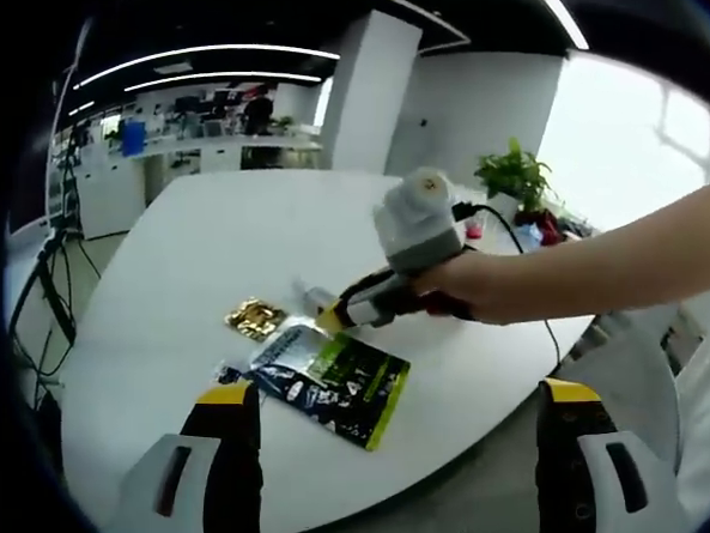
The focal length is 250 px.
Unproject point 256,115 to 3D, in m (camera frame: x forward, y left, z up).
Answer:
(3.256, 1.621, 2.341)

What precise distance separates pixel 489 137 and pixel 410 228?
9.288ft

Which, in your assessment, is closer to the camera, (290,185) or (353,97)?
(290,185)

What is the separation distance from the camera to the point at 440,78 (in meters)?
2.593

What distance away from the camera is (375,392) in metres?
0.236

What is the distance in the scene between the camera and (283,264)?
16.51 inches

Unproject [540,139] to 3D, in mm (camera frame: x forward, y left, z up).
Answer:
(1740, -1732, 1281)

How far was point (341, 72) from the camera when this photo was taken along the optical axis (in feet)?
7.573

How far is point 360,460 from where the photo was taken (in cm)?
17.2

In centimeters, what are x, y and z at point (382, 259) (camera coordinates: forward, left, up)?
(48.5, -5.3, 1.4)

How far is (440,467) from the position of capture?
0.546 ft

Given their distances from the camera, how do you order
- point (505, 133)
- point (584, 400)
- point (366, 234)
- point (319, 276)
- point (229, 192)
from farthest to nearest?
point (505, 133) > point (229, 192) > point (366, 234) > point (319, 276) > point (584, 400)

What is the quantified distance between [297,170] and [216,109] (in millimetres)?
4121

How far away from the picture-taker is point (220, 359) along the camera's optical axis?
239mm

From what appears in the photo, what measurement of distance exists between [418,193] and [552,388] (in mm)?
153

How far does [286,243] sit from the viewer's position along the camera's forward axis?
481 millimetres

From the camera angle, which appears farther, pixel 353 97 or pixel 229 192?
pixel 353 97

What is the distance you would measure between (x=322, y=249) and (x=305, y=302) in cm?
16.6

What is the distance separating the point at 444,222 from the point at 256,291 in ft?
0.901

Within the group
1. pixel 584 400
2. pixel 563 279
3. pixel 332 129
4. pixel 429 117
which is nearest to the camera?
pixel 584 400

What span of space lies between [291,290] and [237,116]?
4.637m

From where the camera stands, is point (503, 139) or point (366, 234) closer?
point (366, 234)

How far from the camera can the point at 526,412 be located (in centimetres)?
21.5
